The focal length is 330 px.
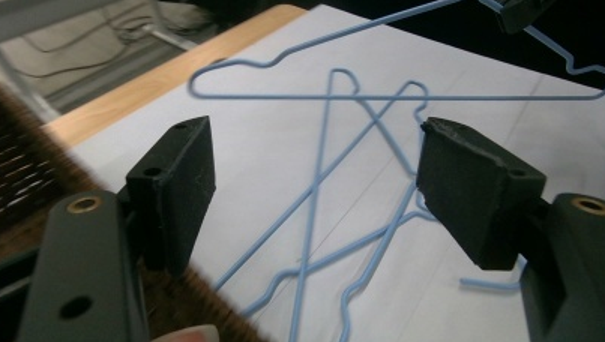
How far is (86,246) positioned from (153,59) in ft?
6.423

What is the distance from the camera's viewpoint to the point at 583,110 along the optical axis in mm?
419

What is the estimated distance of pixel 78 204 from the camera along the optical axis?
0.240 feet

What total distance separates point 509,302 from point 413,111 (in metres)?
0.240

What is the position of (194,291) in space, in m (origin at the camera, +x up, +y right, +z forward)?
(-0.058, -0.052, 0.156)

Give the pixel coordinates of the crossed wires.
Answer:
[331, 174]

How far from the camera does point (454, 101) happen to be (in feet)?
1.423

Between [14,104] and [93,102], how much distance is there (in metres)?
0.240

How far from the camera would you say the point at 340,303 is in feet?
0.852

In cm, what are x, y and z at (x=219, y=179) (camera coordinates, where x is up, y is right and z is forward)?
(-0.9, -8.7, 34.1)

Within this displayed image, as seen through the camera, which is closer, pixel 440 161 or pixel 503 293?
pixel 440 161

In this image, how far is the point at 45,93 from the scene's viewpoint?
4.984 ft

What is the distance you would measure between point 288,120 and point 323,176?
0.320ft

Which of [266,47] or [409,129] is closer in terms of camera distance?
[409,129]

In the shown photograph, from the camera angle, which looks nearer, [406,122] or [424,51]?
[406,122]

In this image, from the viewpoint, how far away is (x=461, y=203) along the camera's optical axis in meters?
0.091

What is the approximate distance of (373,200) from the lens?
0.327 m

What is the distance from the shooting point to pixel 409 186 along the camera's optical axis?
1.105 ft
